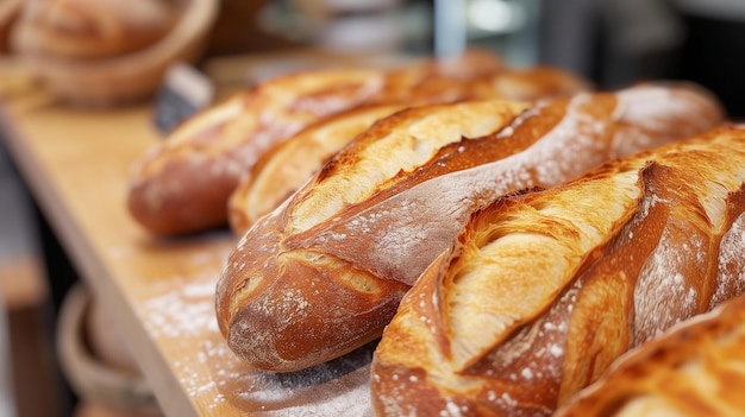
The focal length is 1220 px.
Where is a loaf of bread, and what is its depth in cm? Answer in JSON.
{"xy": [417, 210], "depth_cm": 63.1}
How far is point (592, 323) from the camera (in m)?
0.534
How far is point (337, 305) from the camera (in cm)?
61.4
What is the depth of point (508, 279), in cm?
54.1
